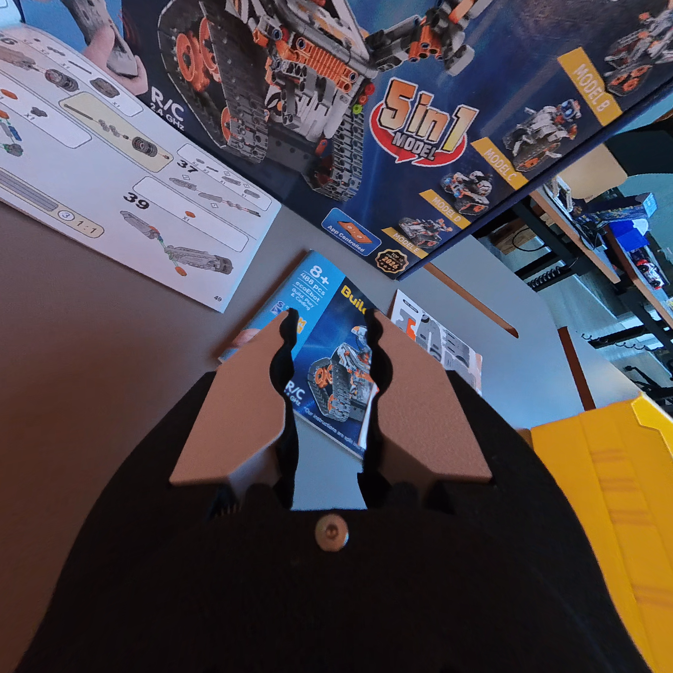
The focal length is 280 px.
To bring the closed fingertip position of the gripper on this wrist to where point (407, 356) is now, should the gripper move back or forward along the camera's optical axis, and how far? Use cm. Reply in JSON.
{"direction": "back", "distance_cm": 5.3}

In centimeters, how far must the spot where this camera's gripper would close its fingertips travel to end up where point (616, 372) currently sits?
84.8

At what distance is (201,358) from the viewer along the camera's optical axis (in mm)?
155

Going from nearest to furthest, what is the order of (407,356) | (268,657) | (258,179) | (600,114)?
(268,657) → (407,356) → (600,114) → (258,179)

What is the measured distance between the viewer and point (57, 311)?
12.9 cm

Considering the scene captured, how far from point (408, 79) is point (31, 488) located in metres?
0.255

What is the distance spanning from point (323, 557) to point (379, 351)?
67mm

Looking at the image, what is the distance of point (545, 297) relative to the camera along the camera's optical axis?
305.4 centimetres

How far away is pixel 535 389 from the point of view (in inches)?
14.60

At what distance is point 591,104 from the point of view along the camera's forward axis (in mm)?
150

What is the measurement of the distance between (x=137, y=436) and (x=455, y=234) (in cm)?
24.9

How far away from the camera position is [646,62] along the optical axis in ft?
0.441

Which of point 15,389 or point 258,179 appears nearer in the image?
point 15,389

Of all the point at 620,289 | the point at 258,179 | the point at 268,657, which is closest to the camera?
the point at 268,657

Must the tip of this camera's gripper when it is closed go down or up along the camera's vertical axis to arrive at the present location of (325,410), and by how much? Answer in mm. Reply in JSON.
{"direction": "down", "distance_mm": 61}

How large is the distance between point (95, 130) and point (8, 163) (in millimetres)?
54

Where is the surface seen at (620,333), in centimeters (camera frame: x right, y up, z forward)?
(242.7, 2.8, 240.9)

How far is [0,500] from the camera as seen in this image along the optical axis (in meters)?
0.098

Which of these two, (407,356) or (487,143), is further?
(487,143)

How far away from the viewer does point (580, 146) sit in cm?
16.7

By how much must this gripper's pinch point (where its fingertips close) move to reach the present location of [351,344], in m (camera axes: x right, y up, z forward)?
(0.013, -0.019, 0.065)

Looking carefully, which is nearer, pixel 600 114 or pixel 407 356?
pixel 407 356

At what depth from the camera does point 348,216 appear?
23.8 centimetres

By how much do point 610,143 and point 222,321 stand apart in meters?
1.978

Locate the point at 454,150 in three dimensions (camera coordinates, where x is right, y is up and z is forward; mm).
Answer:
(75, 119, 181)

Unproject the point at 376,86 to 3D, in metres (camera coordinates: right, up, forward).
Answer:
(0.023, 0.144, 0.162)

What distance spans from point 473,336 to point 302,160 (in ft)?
0.859
